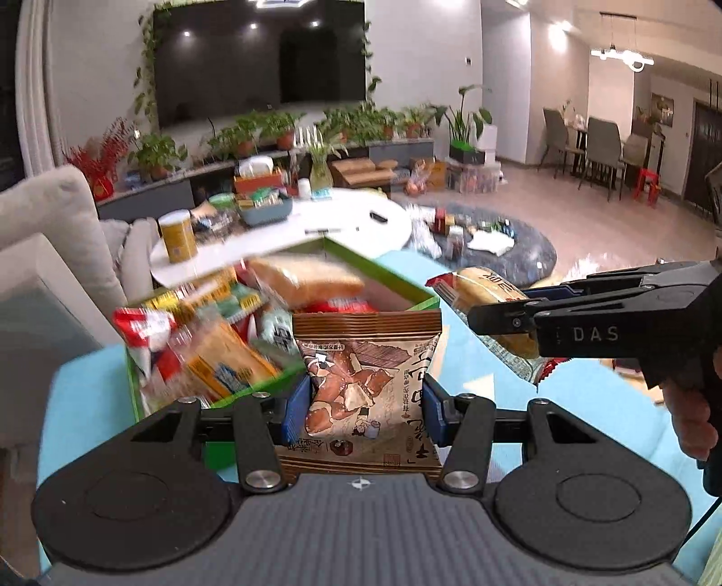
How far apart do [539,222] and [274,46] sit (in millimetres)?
2396

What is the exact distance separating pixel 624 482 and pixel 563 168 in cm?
515.5

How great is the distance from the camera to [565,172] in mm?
3950

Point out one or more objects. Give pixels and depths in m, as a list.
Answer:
- brown snack packet (366, 383): 0.137 m
- yellow can (178, 237): 0.754 m
- green box (383, 275): 0.373 m
- white round table (361, 221): 0.959 m

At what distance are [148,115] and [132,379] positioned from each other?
233.8 cm

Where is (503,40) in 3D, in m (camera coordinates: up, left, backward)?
(3.311, -1.801, -3.022)

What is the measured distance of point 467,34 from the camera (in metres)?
2.571

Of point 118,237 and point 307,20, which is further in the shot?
point 307,20

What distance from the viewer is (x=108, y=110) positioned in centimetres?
150.4

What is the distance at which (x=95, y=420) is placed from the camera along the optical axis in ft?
0.853

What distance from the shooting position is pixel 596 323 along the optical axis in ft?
0.389

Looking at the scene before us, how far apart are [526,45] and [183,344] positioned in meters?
4.734

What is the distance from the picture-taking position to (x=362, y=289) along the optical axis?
378mm

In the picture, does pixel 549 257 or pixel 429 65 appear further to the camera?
pixel 429 65

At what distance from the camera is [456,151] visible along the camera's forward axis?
8.508ft

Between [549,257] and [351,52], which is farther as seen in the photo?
[351,52]

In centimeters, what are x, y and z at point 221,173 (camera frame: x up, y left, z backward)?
(88.1, 95.2, -206.1)

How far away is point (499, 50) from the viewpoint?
10.294 ft
